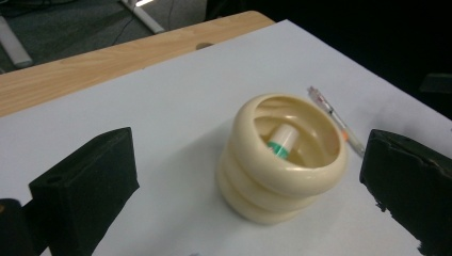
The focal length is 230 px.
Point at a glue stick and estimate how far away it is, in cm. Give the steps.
Pixel: (283, 139)
Edge pixels: (273, 135), (292, 145)
Apparent size = sqrt((292 - 273)^2 + (145 - 135)^2) = 21 px
True size ≈ 2.2 cm
Depth = focal length * true size / apparent size = 230 * 2.2 / 21 = 24.1 cm
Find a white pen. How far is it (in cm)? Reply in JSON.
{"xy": [352, 140], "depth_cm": 33.8}
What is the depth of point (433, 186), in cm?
6.2
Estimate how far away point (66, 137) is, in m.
0.252
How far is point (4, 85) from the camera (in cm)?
29.8
